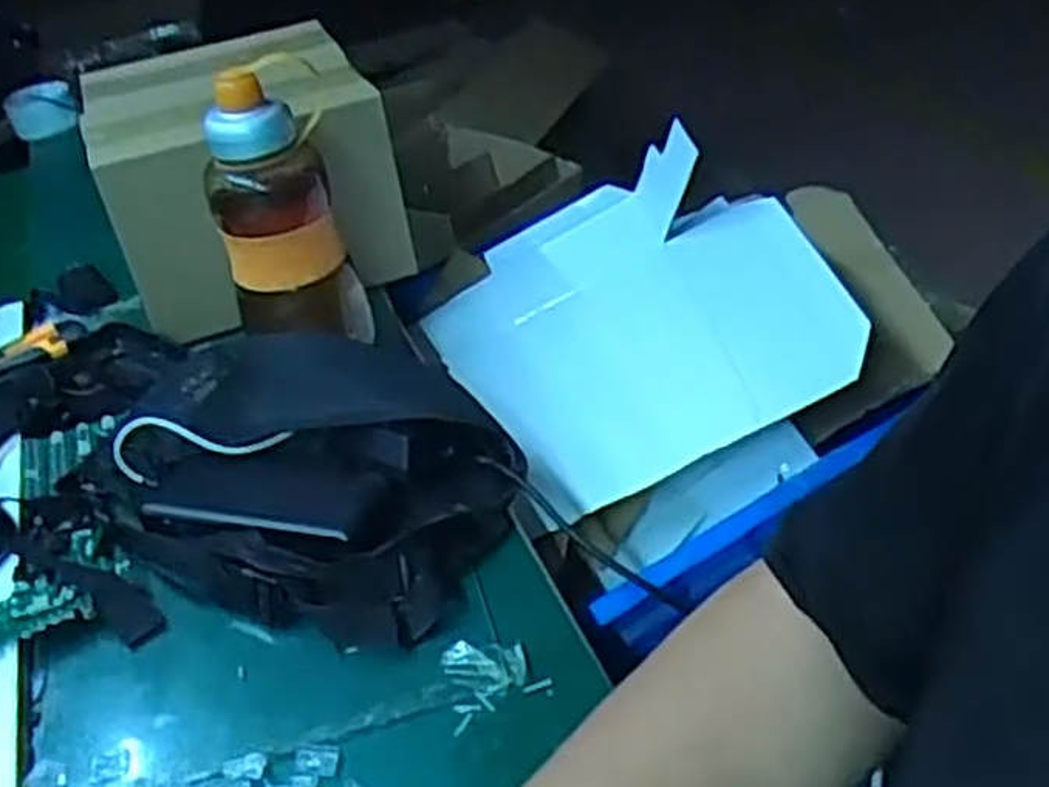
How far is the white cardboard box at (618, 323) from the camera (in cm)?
93.9
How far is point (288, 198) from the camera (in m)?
0.71
